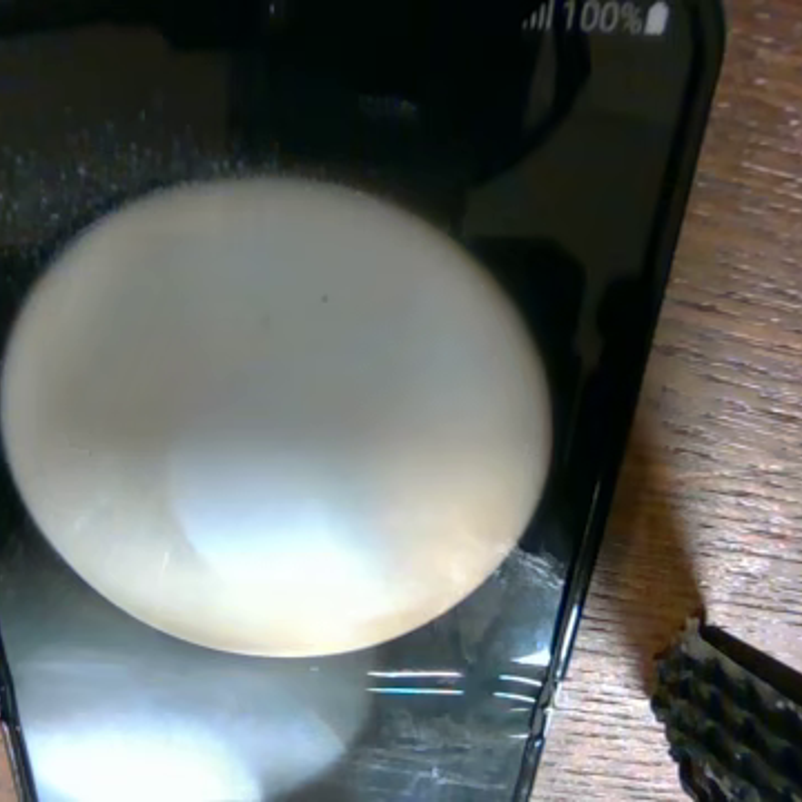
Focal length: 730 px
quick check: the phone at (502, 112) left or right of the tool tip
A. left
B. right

B

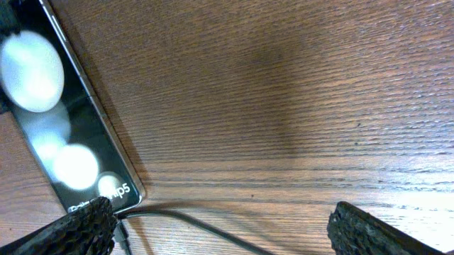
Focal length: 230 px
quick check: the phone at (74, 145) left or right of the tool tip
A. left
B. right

A

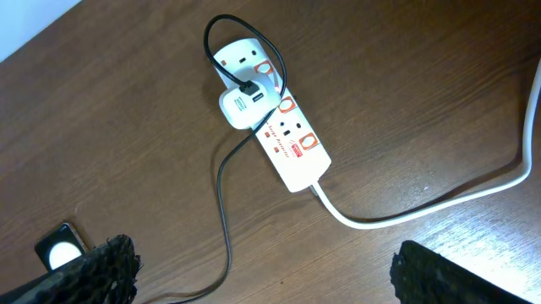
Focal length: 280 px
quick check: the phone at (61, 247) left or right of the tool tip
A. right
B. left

B

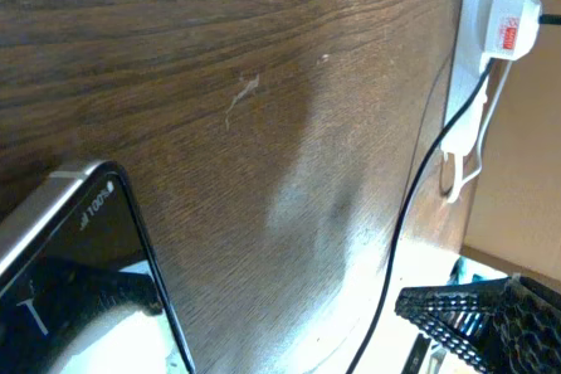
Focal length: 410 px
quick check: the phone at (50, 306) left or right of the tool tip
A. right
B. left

B

